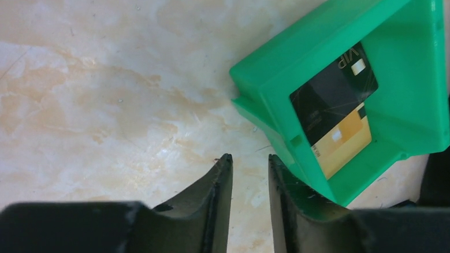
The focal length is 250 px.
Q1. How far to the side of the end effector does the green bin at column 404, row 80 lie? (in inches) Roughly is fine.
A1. It comes to 5 inches to the right.

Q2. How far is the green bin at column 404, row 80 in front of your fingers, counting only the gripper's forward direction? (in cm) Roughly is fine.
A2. Around 6 centimeters to go.

